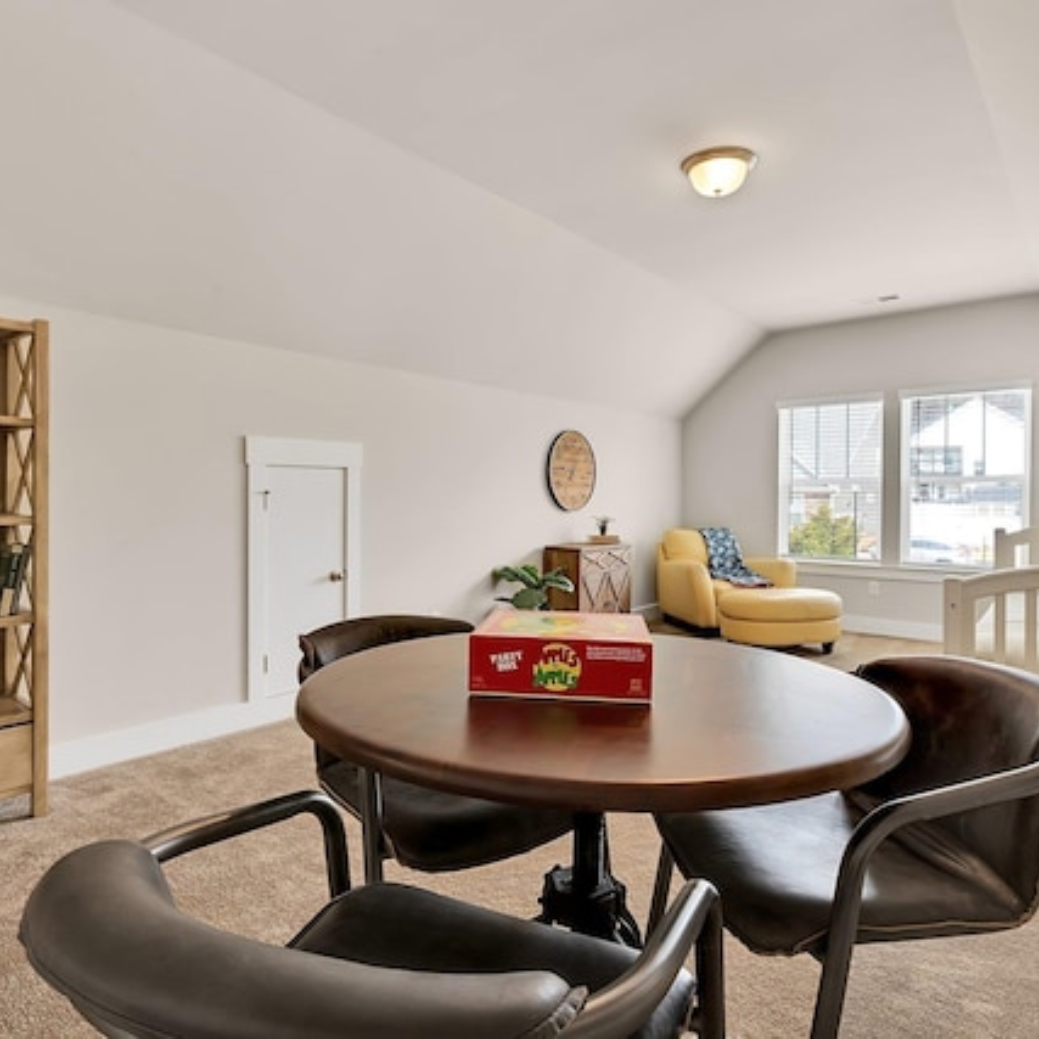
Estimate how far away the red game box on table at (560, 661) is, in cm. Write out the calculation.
Opposite edges: (467, 652), (654, 661)
True size ≈ 31.2 cm
Size in pixels = √((654 - 467)² + (661 - 652)²) = 187 px
Focal length ≈ 770 px
Depth = focal length · true size / size in pixels = 770 · 31.2 / 187 = 128.5 cm
